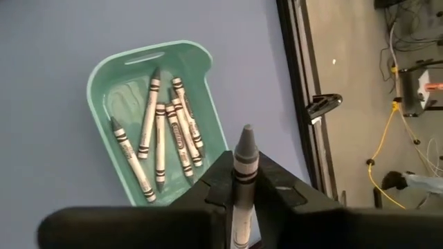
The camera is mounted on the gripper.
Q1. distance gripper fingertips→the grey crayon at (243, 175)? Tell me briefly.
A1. Measured at the fingertips, my distance to the grey crayon at (243, 175) is 2.5 cm.

